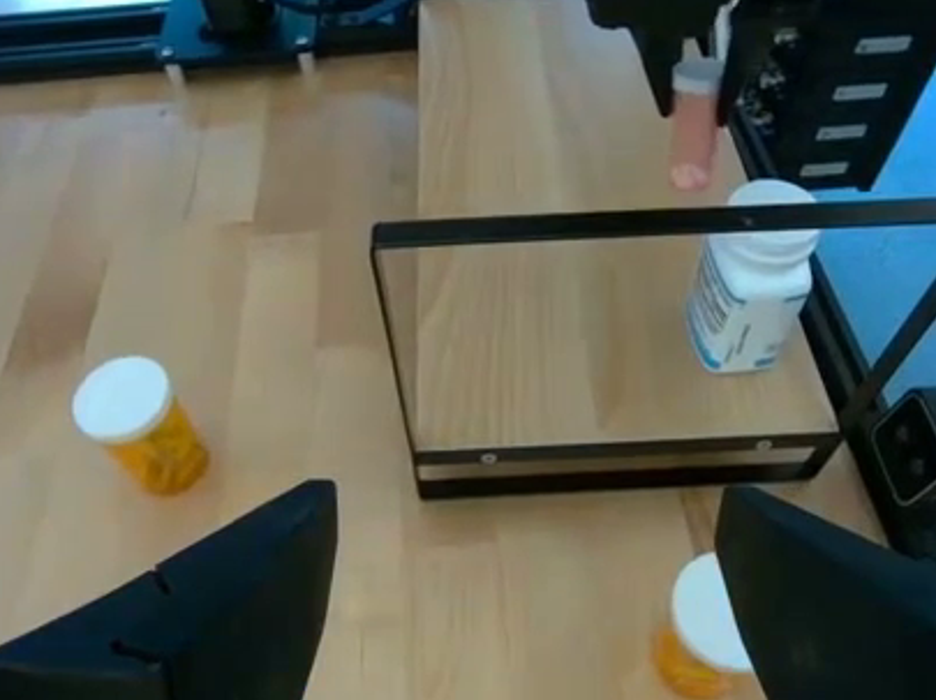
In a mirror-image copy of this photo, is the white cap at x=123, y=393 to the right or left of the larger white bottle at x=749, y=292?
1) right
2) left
1
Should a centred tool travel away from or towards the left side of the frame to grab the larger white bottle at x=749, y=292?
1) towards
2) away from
2
